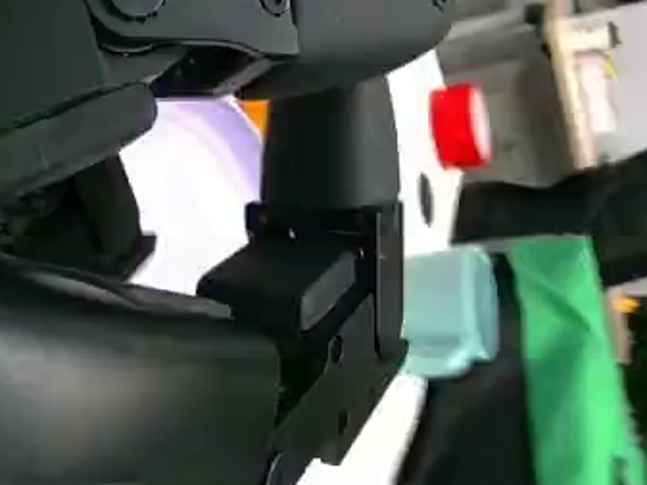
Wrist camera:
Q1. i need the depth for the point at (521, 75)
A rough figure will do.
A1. ~1.97 meters

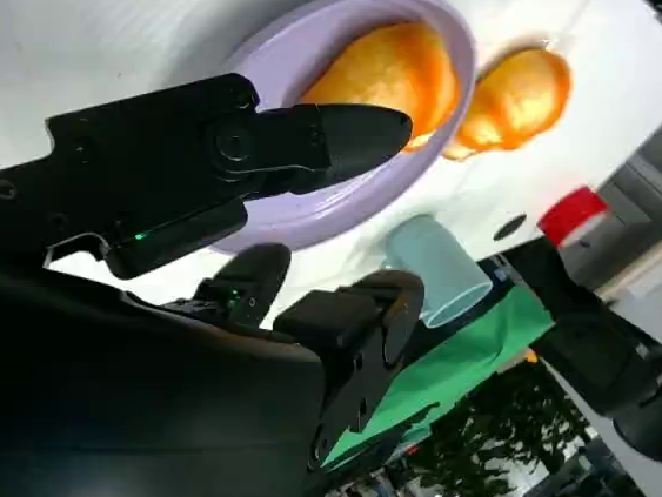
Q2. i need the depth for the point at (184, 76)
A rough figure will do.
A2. ~0.22 meters

